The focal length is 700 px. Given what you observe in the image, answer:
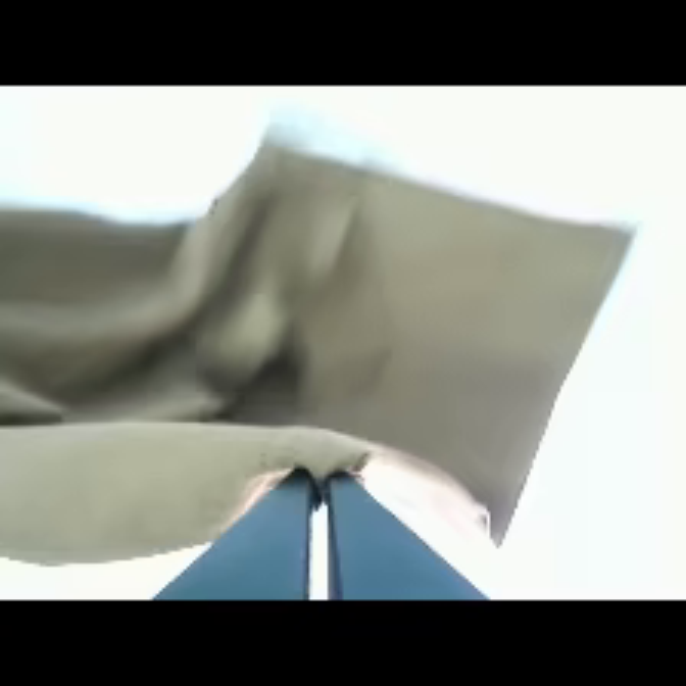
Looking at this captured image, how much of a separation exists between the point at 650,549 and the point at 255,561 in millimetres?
310

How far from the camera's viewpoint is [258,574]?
108 millimetres

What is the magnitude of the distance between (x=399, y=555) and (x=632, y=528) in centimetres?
29.3

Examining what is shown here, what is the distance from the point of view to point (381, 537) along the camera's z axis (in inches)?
4.80

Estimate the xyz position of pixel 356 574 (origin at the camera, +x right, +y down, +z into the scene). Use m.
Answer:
(0.009, 0.031, 0.111)

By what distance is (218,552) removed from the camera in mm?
115

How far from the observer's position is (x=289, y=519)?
0.129 metres

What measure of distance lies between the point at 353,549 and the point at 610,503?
0.947 feet

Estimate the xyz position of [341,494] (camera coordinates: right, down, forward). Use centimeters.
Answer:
(0.9, 2.3, 14.2)

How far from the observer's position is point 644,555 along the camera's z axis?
1.162 ft

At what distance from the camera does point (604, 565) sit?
358 millimetres

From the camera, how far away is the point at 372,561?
0.113 metres

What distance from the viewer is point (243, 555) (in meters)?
0.114

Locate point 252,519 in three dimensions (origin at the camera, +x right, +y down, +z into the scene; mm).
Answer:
(-8, 26, 130)

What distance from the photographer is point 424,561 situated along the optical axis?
113 mm
